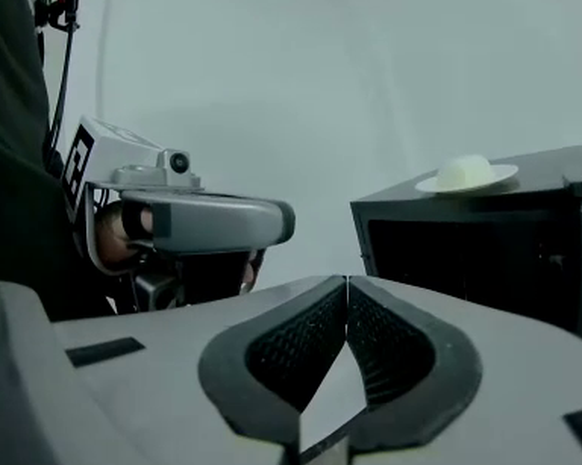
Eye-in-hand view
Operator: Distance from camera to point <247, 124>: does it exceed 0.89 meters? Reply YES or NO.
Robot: NO
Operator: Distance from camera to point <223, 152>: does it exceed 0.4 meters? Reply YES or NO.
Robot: YES
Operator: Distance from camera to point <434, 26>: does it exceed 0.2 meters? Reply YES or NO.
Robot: YES
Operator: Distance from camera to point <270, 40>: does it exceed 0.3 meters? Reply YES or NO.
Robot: YES
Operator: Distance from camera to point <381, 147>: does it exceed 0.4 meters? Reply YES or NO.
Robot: YES
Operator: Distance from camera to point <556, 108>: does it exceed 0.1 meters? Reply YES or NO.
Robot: YES
